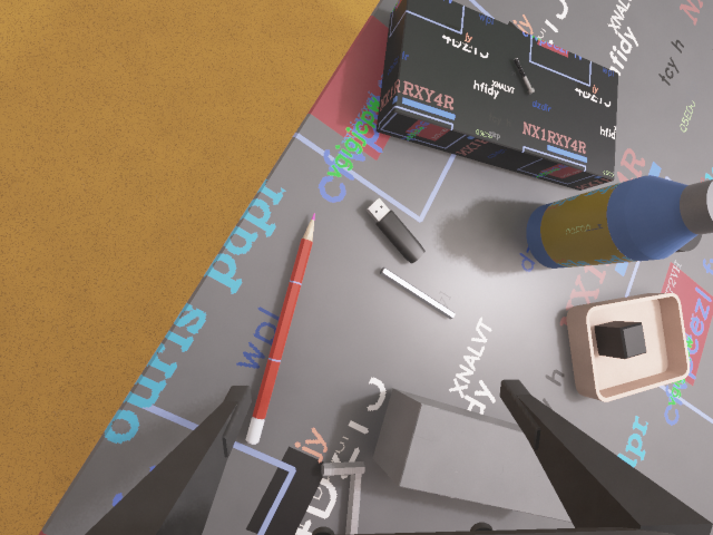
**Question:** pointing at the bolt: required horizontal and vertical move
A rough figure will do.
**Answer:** Go 12cm to the right and 16cm up.

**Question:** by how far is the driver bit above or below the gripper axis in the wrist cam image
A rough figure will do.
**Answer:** Moving 1cm up aligns it.

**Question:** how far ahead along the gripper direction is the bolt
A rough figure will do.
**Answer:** About 15cm.

